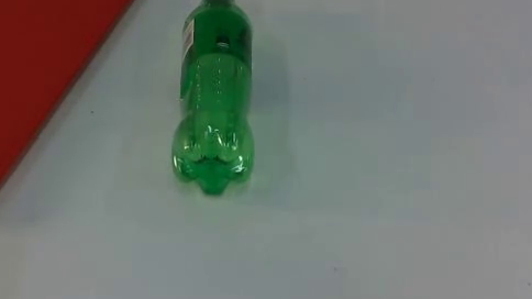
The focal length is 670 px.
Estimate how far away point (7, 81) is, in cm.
59.7
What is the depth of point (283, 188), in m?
0.506
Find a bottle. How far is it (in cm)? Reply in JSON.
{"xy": [212, 142], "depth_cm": 47.4}
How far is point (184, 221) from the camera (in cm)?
48.9
